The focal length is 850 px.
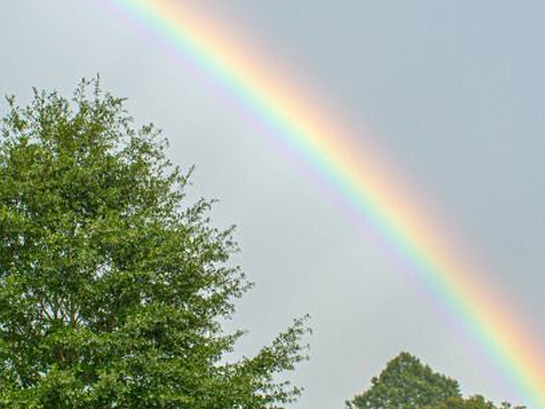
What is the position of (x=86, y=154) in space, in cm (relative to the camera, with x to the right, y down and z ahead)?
(-382, -101, 1723)

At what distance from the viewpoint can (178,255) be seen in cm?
1599

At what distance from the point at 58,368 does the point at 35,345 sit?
148 cm

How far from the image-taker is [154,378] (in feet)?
46.1

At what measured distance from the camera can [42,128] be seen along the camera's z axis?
17.9 meters

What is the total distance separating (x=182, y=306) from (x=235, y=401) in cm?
233

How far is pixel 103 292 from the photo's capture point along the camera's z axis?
582 inches

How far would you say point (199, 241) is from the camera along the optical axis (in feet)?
56.4

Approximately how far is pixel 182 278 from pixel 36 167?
11.4 ft

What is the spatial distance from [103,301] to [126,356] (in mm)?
1859

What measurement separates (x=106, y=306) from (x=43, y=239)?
67.4 inches

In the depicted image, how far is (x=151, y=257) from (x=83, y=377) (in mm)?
2557

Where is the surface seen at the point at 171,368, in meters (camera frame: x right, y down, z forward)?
(-1.69, 2.71, 13.92)

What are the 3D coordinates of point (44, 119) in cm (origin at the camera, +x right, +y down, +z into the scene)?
(-487, -180, 1797)

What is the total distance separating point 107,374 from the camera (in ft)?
43.6

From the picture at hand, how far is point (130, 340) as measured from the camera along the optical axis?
14.0 m

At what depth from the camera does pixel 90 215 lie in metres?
16.7

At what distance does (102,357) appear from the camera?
14151mm
